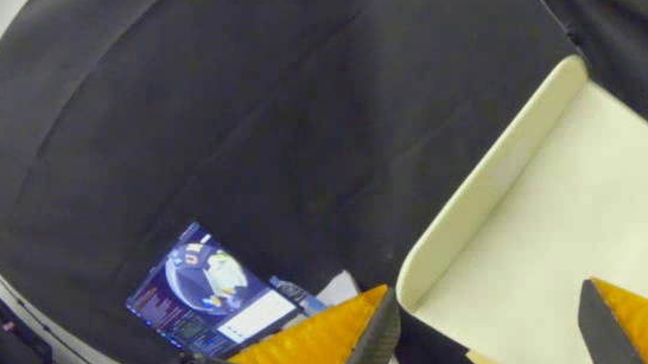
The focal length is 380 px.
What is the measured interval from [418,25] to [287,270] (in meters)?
0.73

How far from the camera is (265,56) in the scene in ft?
2.58

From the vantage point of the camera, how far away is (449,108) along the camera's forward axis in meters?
0.78

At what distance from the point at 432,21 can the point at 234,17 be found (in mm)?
441

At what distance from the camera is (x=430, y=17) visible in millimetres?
715

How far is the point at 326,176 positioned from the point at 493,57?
0.48 meters

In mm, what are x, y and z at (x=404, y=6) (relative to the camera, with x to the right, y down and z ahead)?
(144, -419, 713)

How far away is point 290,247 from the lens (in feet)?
3.08

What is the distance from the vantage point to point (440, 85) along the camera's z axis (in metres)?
0.76

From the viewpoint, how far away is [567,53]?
0.70 metres

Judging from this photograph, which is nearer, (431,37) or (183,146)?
(431,37)

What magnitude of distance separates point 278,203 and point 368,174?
227 mm

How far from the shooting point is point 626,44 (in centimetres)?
61.6

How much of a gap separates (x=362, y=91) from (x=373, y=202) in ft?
0.94

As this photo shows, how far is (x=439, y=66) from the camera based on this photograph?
749 mm

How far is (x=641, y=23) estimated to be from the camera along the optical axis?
0.54 meters

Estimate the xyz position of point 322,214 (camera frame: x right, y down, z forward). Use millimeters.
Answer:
(-7, 85, 905)

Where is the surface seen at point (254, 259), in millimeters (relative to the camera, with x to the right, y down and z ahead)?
(-190, 221, 951)

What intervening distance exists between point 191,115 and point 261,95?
18.0 cm

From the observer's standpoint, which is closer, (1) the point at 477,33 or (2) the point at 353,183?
(1) the point at 477,33

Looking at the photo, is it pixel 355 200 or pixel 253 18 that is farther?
pixel 355 200
